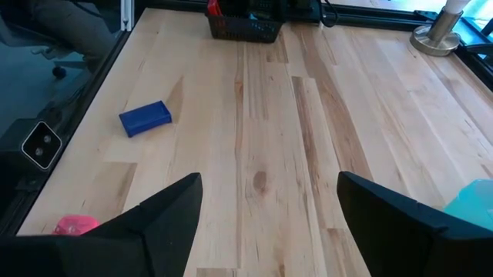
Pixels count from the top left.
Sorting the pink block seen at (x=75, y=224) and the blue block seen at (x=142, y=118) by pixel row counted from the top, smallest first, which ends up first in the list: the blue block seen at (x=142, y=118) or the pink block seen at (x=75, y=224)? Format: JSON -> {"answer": "the blue block"}
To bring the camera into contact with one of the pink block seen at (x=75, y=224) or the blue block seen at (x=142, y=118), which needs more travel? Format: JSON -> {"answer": "the blue block"}
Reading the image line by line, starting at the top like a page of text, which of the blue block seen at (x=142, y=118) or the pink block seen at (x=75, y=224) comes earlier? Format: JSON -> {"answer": "the blue block"}
